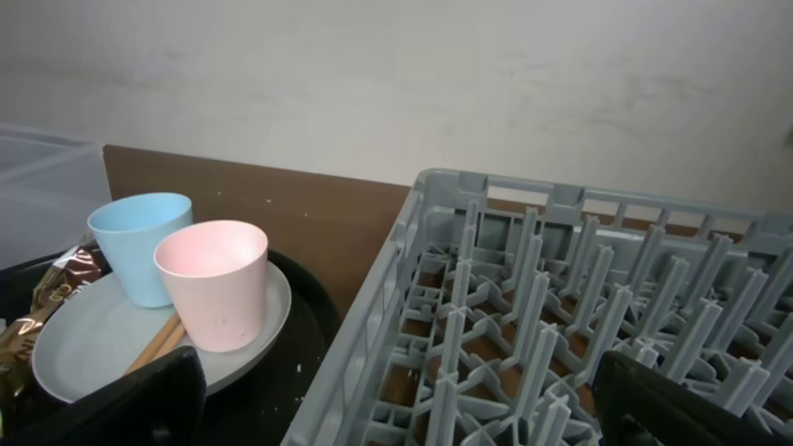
Q1. After a horizontal flip (left swapped with right), which half of the image would the part of the plate @ column 100, row 330 be in, right or left? Format: JSON
A1. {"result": "right"}

Q2. With a left-right mirroring error, which side of the gripper would the wooden chopstick @ column 171, row 326 show up on in the camera image, right or left? Format: JSON
A2. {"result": "right"}

